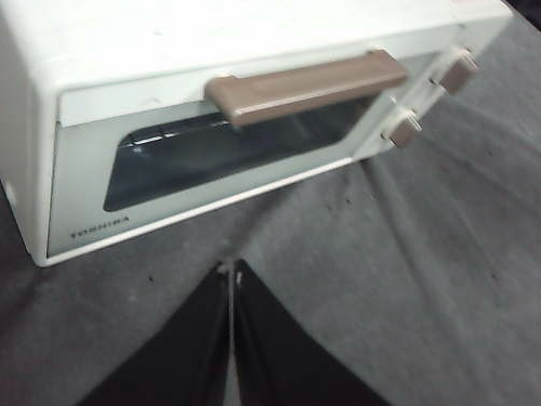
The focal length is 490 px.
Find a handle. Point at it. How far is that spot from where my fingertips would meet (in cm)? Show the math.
Where the fingertips would meet: pixel (231, 256), depth ≈ 13.3 cm
Handle: pixel (251, 100), depth ≈ 24.6 cm
Forward = object depth - fingertip depth = 24.6 - 13.3 = 11.3 cm
Right of the fingertips ≈ 1.0 cm
Down from the fingertips ≈ -5.6 cm
Total distance = sqrt(forward^2 + right^2 + down^2) = sqrt(11.3^2 + 1.0^2 + (-5.6)^2) = 12.7 cm
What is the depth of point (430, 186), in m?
0.547
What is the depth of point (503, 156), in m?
0.627
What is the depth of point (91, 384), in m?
0.324
